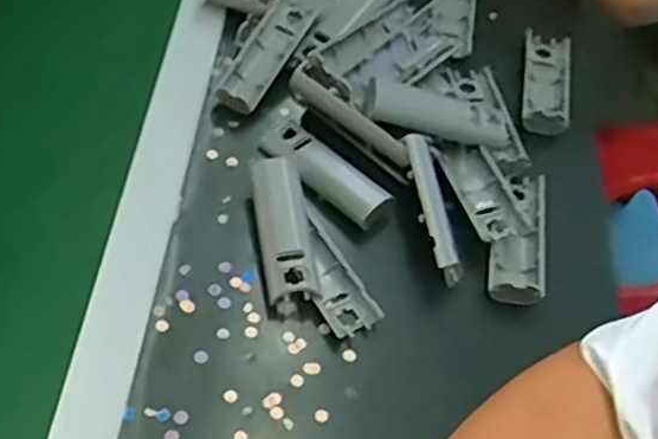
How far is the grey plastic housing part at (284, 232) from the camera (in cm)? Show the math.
Endpoints: (269, 157), (290, 303)
Actual size ≈ 9.6 cm
Size in pixels = √((290 - 269)² + (303 - 157)²) = 148 px
Focal length ≈ 730 px
Distance = focal length · actual size / size in pixels = 730 · 9.6 / 148 = 47.4 cm
